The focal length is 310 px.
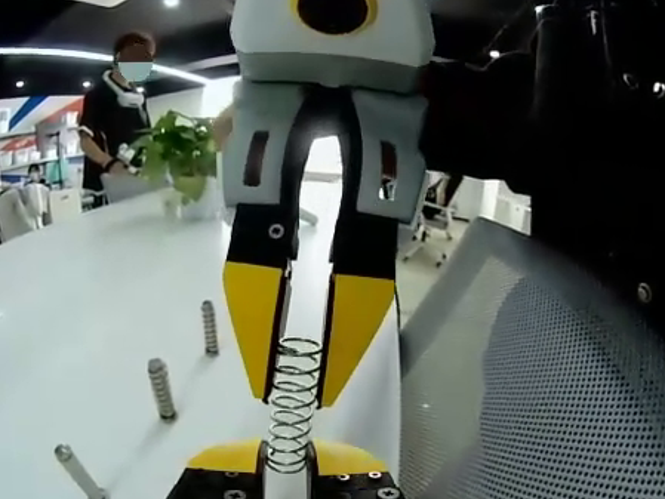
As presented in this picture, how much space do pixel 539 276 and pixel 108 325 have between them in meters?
0.467

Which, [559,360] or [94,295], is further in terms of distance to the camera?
[94,295]

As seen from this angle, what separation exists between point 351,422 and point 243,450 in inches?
6.44

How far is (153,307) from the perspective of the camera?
1.190ft

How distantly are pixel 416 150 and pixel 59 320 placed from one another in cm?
45.4

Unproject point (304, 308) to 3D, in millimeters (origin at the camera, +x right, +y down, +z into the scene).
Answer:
(-36, 77, 402)

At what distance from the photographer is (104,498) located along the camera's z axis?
0.366ft

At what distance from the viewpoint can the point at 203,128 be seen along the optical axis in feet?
2.509

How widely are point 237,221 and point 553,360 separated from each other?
22.1 centimetres

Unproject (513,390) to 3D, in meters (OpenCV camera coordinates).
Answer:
(0.139, 0.098, 0.189)

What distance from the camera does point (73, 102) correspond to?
128.55 inches

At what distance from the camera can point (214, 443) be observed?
18.5 cm

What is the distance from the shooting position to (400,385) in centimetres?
30.0

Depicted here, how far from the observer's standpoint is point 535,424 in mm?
151

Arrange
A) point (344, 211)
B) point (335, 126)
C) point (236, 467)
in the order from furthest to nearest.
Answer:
point (335, 126) → point (344, 211) → point (236, 467)

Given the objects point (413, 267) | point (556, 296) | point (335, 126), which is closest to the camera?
point (335, 126)

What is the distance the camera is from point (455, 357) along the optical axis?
0.885ft

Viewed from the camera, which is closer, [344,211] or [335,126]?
[344,211]

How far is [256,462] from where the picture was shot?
78 mm

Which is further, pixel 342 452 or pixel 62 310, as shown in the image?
pixel 62 310

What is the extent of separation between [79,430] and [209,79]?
6.543 m

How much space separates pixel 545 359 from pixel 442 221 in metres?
3.114

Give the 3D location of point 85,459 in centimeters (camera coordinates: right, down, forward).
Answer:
(-17.9, 14.9, 13.5)
